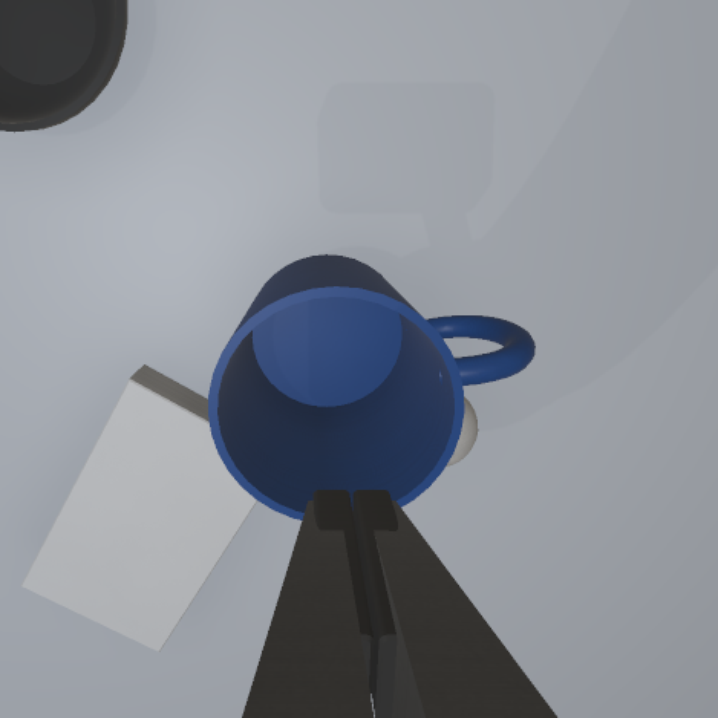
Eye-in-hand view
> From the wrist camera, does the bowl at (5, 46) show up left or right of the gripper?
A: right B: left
B
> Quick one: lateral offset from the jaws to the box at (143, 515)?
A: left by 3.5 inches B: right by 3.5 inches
A
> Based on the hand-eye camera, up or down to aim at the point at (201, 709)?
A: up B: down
B
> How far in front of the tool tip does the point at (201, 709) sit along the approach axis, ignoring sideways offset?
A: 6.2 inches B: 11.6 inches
A
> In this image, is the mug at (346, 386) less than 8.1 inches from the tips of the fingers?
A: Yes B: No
A
